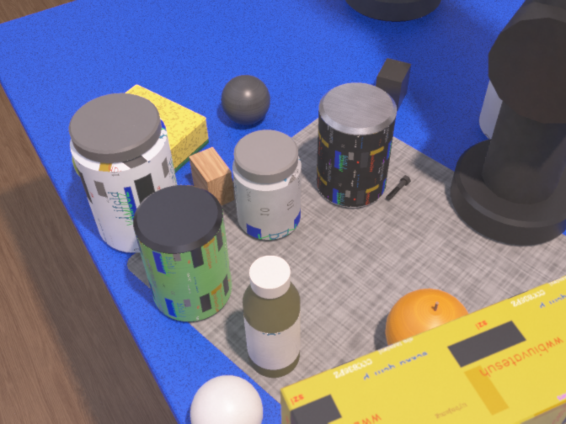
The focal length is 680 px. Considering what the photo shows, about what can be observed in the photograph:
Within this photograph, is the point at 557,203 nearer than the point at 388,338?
No

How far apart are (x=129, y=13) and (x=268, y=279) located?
1.948 feet

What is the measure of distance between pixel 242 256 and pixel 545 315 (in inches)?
15.96

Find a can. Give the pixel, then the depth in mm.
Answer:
[184, 251], 534 mm

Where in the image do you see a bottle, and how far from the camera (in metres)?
(272, 318), 0.510 metres

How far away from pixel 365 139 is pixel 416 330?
18.6cm

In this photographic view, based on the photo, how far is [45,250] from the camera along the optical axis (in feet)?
5.27

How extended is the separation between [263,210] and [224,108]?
0.588 feet

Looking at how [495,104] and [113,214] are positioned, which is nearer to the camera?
[113,214]

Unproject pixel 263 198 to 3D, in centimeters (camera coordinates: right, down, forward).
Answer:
(-1.8, -1.3, 62.2)

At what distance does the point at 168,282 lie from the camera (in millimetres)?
565

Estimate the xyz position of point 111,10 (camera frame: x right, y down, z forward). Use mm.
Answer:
(-241, -283, 950)

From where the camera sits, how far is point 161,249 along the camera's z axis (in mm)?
534

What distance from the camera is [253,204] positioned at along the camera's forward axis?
0.63 metres

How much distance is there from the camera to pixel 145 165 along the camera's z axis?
58.4 cm

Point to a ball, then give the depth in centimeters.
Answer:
(245,99), 74.7 centimeters

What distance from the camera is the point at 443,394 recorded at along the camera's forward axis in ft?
0.86

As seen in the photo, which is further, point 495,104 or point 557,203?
point 495,104

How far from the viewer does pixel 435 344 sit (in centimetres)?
27.8

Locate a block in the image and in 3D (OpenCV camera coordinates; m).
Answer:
[212, 175], at (-0.070, -0.037, 0.677)

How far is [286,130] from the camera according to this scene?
78.1 centimetres
